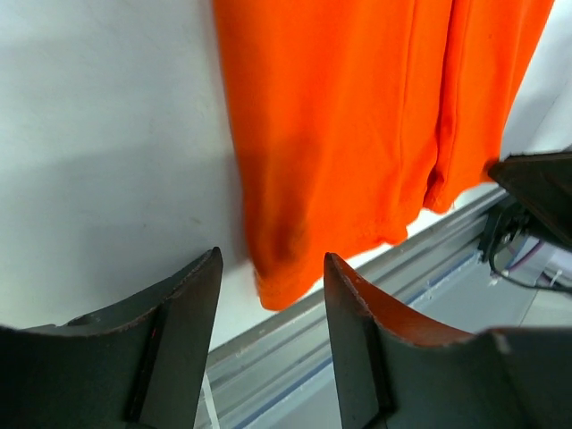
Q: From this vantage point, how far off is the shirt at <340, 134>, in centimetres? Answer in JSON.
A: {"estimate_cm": 16.3}
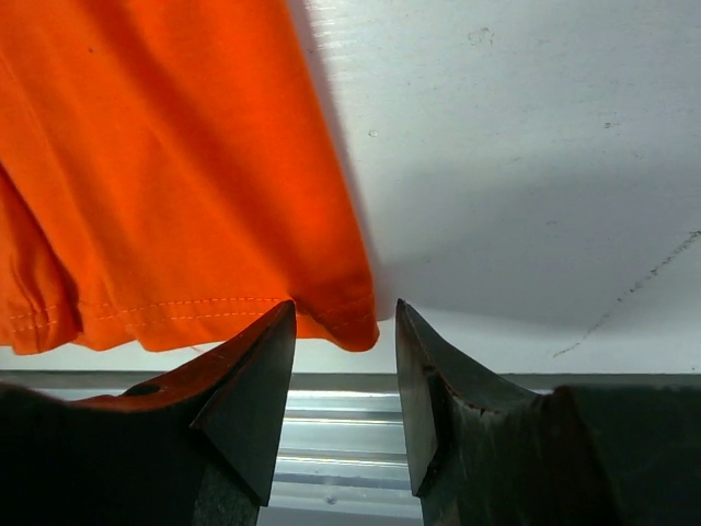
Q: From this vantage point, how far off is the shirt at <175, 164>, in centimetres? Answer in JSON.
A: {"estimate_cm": 13.9}
